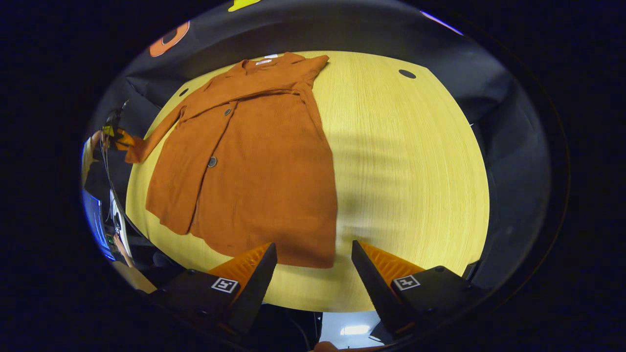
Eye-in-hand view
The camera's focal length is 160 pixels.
Depth of pixel (x=285, y=119) from the viewer?
A) 50.4 centimetres B) 25.5 centimetres C) 12.9 centimetres
B

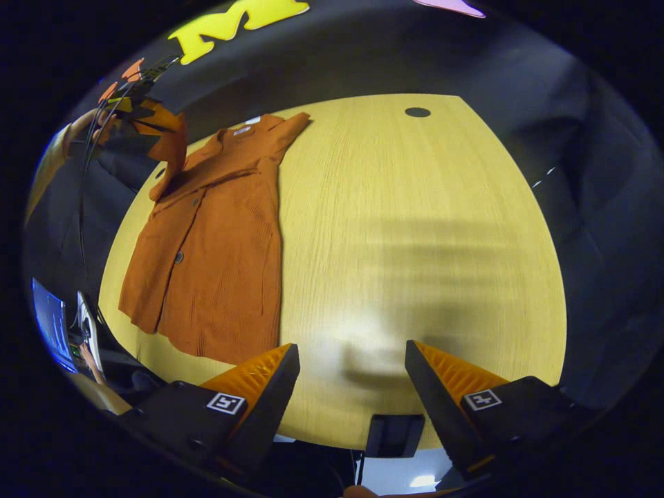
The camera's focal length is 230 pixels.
Depth of pixel (x=492, y=304) from the viewer?
A) 11.5 centimetres B) 17.5 centimetres C) 7.6 centimetres D) 26.6 centimetres
B

